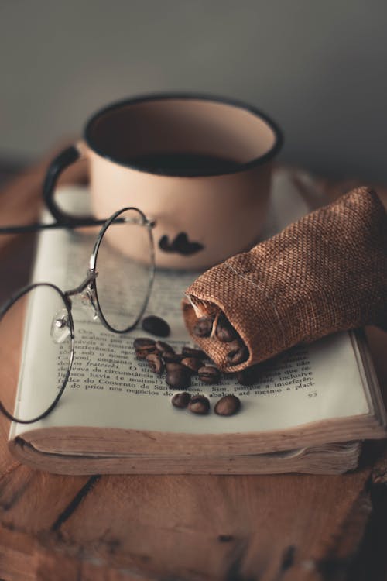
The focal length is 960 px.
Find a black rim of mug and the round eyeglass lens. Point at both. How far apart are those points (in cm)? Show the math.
Black rim of mug: pixel (187, 97), depth ≈ 42.1 cm
Round eyeglass lens: pixel (125, 270), depth ≈ 39.8 cm
Offset in the image plane ≈ 8.1 cm
Depth offset = 42.1 - 39.8 = 2.3 cm
Distance = sqrt(offset in the image plane^2 + depth offset^2) = sqrt(8.1^2 + 2.3^2) = 8.4 cm
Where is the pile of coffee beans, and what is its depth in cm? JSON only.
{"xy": [184, 374], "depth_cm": 33.8}
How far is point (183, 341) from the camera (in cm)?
36.2
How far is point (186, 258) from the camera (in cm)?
39.2
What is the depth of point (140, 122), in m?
0.420
